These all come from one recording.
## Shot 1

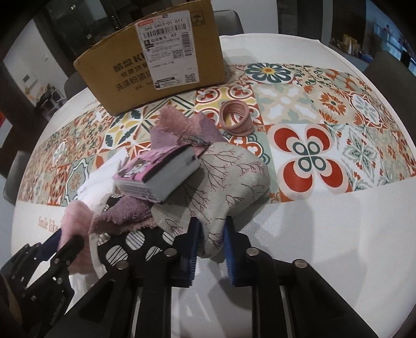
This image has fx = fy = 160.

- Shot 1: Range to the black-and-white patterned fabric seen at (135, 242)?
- That's 118mm.
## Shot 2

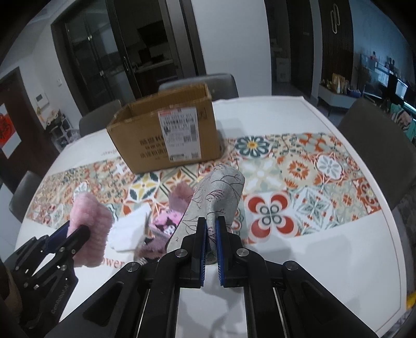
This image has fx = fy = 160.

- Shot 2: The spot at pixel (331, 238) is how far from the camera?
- Around 207mm.
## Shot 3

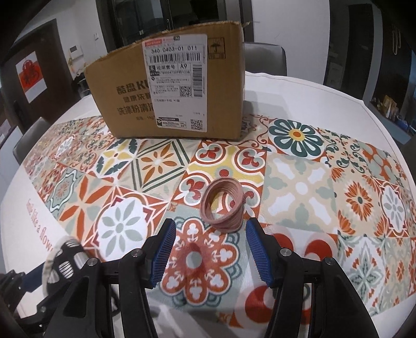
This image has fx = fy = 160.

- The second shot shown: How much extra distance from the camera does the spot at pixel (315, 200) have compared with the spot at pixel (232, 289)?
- The gap is 68mm.
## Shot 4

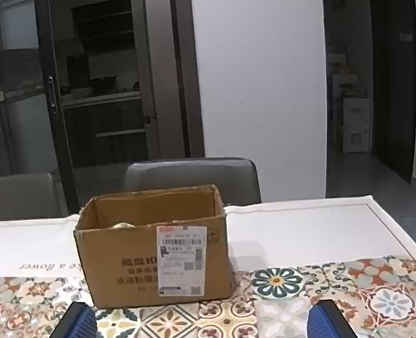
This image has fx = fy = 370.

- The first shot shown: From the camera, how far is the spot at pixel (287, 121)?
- I'd say 179mm.
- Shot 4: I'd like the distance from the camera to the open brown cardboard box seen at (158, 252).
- Looks like 540mm.
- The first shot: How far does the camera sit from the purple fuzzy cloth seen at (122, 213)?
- Around 119mm.
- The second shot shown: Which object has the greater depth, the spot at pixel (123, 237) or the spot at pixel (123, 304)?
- The spot at pixel (123, 237) is further.
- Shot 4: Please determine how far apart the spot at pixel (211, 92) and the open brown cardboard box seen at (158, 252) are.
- approx 1213mm
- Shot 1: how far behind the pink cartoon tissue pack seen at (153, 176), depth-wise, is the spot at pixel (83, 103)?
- Approximately 296mm.
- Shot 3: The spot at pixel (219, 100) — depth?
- Looks like 165mm.
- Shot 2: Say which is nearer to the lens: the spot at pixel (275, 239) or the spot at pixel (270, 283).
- The nearer one is the spot at pixel (270, 283).
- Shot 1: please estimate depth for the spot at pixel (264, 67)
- The camera is 246mm from the spot at pixel (264, 67).
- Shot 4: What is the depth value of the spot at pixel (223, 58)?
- Somewhere near 1605mm.
